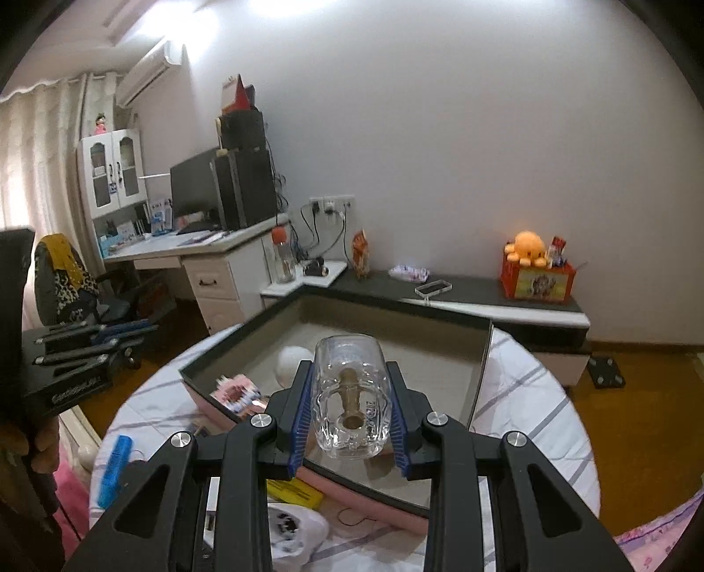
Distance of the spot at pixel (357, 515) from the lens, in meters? 0.16 m
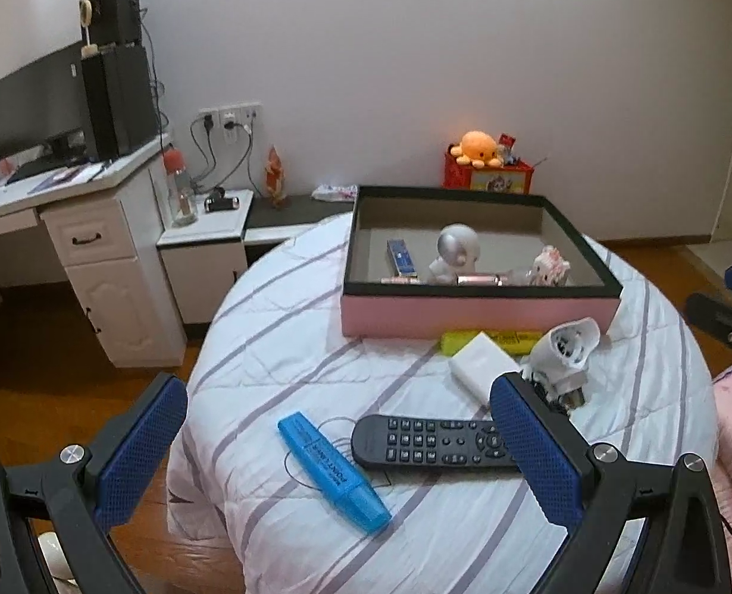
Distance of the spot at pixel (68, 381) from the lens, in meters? 1.07 m
